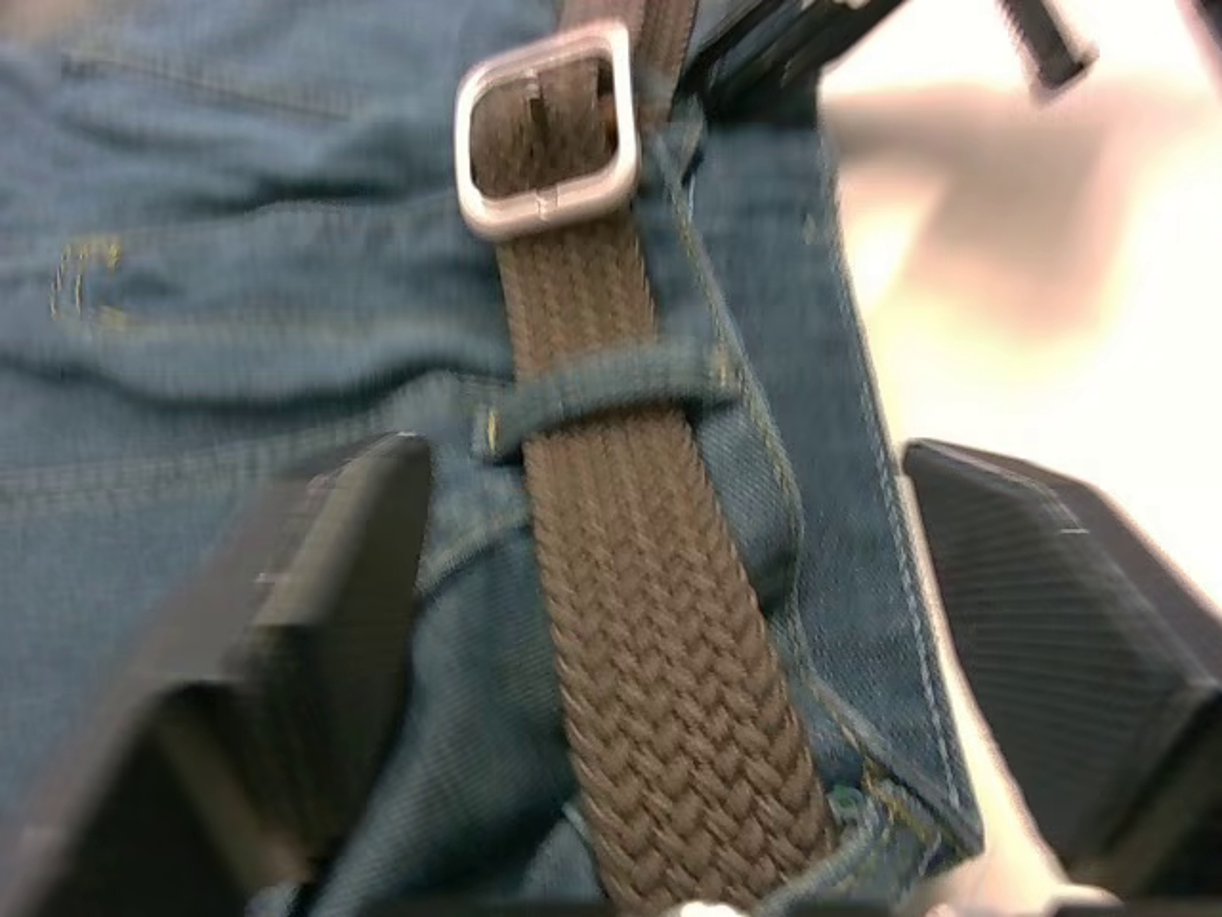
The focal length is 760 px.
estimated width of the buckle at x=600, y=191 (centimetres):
4.5
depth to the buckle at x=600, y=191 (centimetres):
17.7
